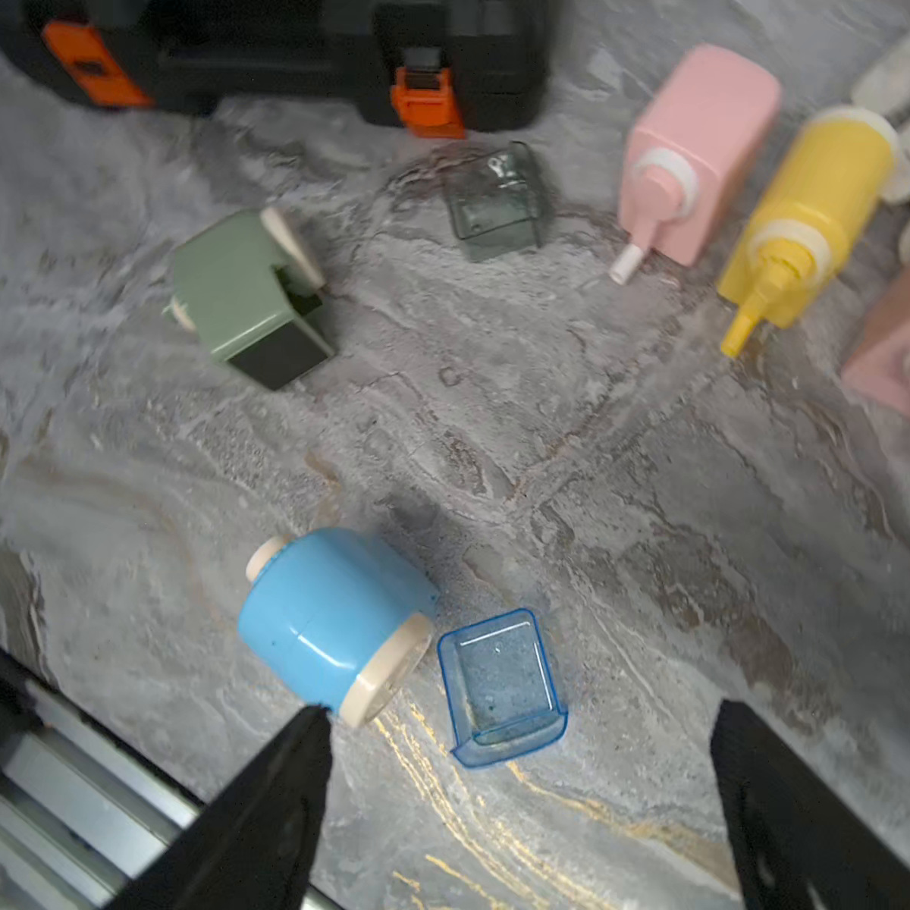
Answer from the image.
- Q: lateral offset of the tool case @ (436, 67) from the end effector's fingertips. [metres]
= left: 0.059
- how much sideways and how much vertical for the gripper to target the green sharpener @ (243, 270)
[metres]
= left: 0.156, up: 0.044
- How much farther forward along the gripper's pointing direction is the green sharpener @ (243, 270) than the fingertips in metres? Digits only.
= 0.223
- How far in front of the tool tip does the tool case sit along the gripper's pointing direction, ignoring sideways offset in metres? Digits only.
= 0.310
- how about the tool case, up or down from the gripper axis in the gripper cam?
= up
